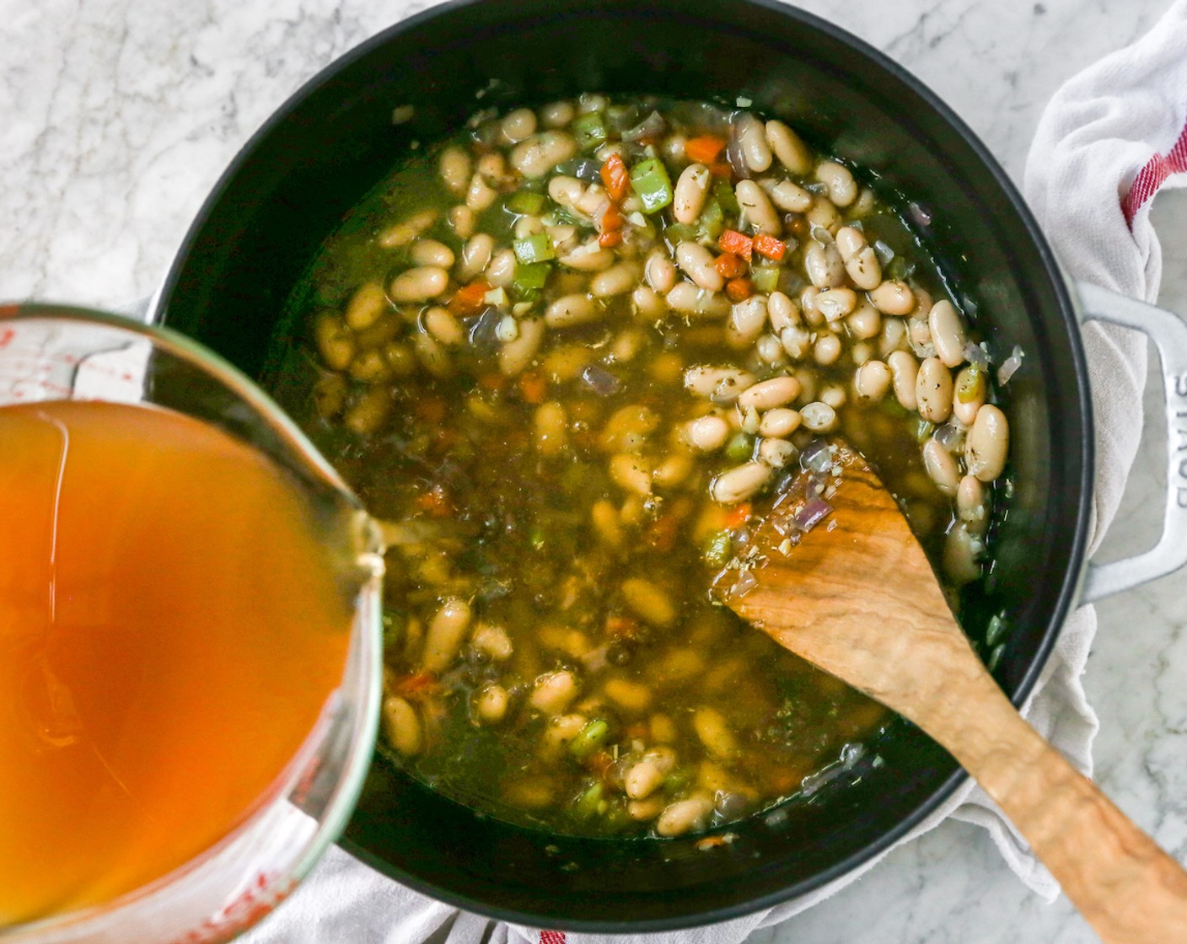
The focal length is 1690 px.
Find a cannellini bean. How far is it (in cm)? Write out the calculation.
Pixel: (988, 443)
Edge pixels: (983, 481), (992, 405)
Size in pixels = √((992 - 983)² + (481 - 405)²) = 77 px
Physical size ≈ 1.8 cm
Distance from the camera = focal length · physical size / size in pixels = 1690 · 1.8 / 77 = 39.5 cm
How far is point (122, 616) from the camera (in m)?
0.321
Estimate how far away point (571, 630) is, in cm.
39.7
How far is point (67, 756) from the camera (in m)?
0.321
